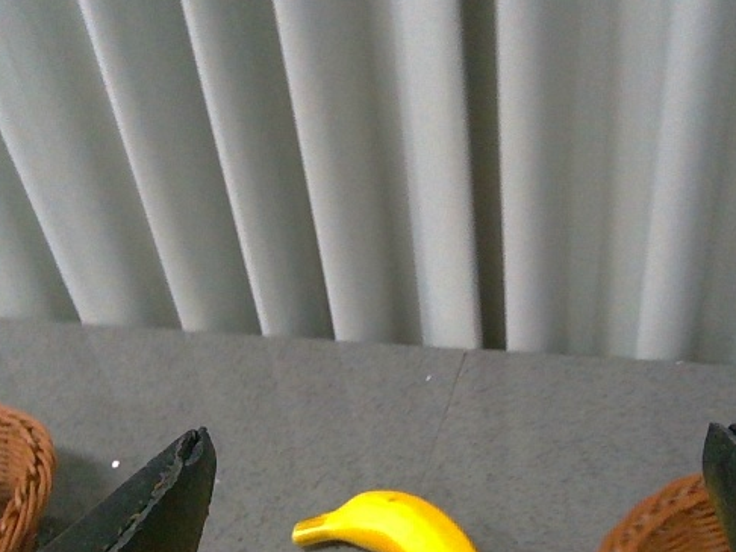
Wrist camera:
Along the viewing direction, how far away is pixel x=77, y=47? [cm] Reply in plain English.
Relative to the camera, pixel x=77, y=47 sits at a depth of 59.4 centimetres.

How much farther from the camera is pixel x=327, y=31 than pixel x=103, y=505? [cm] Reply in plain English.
In this image, pixel x=327, y=31 is behind pixel x=103, y=505 by roughly 41.4 centimetres.

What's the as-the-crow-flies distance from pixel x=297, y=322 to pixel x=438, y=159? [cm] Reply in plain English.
The real-world distance between pixel x=297, y=322 and pixel x=438, y=159 is approximately 24.7 centimetres.

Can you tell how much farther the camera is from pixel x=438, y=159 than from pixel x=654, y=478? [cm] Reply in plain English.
The difference in camera distance, pixel x=438, y=159 minus pixel x=654, y=478, is 10.7 centimetres.

